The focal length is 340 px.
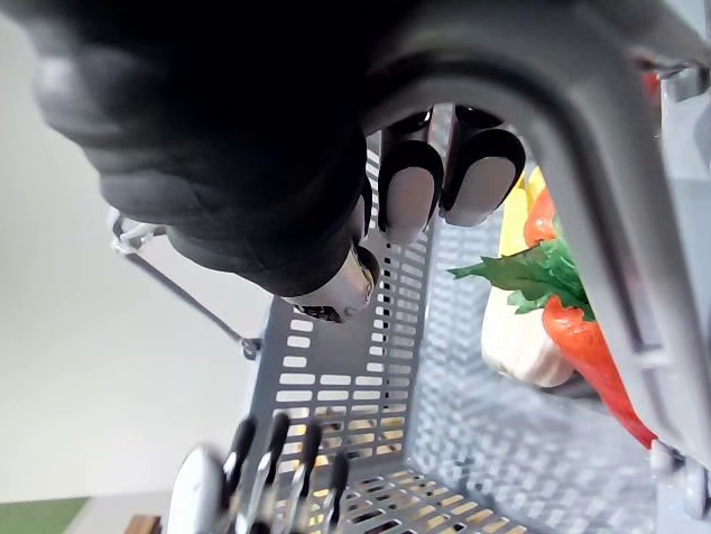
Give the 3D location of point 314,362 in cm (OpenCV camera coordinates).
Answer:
(-3.5, 8.1, 28.2)

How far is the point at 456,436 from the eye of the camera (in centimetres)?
28.8

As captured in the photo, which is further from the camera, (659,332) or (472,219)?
(472,219)

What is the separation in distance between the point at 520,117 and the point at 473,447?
28.4 centimetres

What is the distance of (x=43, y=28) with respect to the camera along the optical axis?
0.133ft

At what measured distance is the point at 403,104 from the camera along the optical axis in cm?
6.2

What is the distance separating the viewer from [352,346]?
0.31 m

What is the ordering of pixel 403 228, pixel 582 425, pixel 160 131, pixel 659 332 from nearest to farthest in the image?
pixel 160 131 < pixel 659 332 < pixel 403 228 < pixel 582 425

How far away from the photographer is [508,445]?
0.26m

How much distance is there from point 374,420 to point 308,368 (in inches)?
3.23

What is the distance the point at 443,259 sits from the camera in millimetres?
342

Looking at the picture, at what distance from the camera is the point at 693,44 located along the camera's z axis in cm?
8.7

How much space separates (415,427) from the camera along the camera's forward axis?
31.0 cm

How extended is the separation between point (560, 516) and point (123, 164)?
0.30 m

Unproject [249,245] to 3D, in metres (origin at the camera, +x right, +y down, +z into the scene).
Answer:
(-0.021, -0.004, 0.065)

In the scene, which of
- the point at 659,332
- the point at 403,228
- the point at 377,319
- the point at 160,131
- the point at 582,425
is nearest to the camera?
the point at 160,131

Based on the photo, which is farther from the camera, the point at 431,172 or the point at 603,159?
the point at 431,172

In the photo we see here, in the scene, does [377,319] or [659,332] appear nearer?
[659,332]

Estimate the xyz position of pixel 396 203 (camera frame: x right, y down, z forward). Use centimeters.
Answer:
(1.2, -1.9, 10.1)

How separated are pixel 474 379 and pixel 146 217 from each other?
0.29 meters

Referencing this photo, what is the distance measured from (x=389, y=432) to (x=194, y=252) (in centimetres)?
28.4

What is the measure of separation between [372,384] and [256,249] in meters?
0.27

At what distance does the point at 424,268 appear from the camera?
346 millimetres
